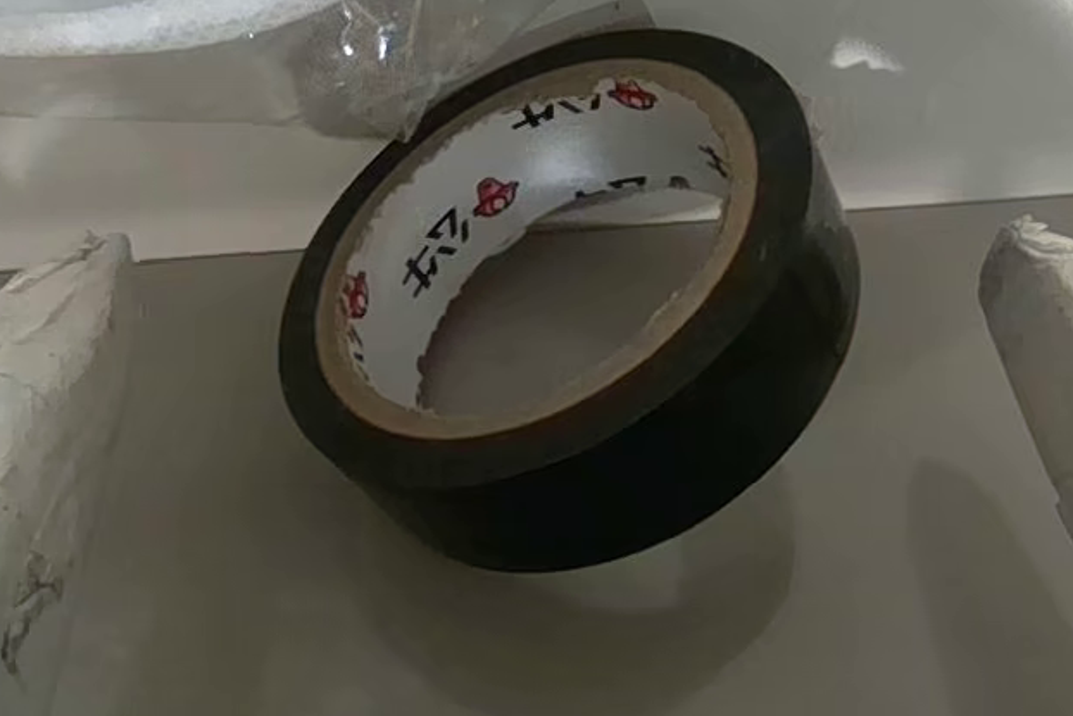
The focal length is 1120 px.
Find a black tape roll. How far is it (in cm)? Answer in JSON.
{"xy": [544, 489], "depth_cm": 11.6}
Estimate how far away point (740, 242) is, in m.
0.12
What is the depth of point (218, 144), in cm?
17.2
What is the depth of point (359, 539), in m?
0.15
